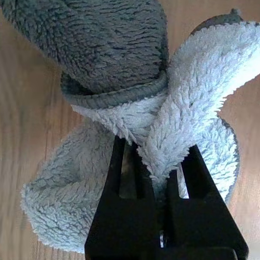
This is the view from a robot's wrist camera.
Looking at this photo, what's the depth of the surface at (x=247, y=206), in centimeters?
Its depth is about 37.2 centimeters.
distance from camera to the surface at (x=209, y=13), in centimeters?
Its depth is about 28.0 centimeters.
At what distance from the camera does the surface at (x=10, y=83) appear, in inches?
Approximately 7.4 inches.
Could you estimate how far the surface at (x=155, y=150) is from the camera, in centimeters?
Its depth is about 9.8 centimeters.
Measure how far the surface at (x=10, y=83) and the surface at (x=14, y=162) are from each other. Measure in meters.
Roughly 0.055 meters.
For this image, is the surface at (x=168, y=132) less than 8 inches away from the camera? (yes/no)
yes
